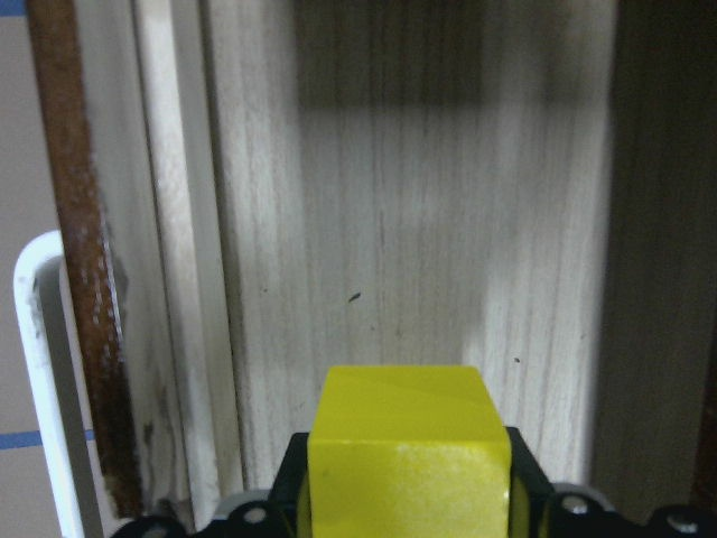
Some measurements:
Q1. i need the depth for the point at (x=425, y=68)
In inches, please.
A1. About 6.8 inches

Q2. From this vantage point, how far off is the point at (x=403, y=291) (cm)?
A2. About 19.2 centimetres

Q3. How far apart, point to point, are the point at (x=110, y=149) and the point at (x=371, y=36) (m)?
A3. About 0.095 metres

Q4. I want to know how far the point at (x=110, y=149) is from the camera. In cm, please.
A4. About 11.3 centimetres

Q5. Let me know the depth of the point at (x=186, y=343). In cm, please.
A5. About 14.7 centimetres

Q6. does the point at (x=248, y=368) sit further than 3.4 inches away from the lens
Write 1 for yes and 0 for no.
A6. 1

